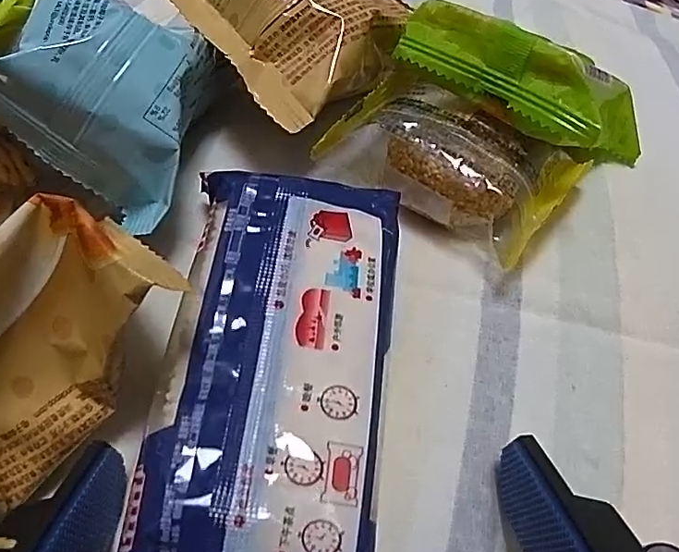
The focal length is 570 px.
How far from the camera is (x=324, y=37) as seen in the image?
156 mm

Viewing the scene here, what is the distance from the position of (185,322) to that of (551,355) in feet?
0.293

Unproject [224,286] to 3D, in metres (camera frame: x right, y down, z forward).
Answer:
(-0.025, 0.002, 0.122)

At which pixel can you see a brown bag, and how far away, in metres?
(297, 35), 0.158 metres

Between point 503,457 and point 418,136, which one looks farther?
point 418,136

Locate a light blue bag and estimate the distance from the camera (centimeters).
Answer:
(103, 91), 13.1 centimeters

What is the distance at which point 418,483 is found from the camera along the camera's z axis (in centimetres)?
11.7

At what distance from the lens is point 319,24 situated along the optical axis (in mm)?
157

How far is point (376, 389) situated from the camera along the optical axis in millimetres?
115

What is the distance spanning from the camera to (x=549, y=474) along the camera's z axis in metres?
0.096

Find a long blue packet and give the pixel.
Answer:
[278,396]

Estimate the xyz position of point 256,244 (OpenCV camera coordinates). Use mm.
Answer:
(-19, -7, 129)

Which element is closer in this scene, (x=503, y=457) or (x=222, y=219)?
(x=503, y=457)

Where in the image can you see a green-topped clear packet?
(491, 118)

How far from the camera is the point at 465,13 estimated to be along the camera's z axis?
154 mm

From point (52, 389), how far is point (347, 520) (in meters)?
0.065

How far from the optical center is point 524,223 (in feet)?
0.475

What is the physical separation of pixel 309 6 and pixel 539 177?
84 mm

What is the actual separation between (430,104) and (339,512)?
113 mm

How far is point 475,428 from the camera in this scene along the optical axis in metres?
0.125
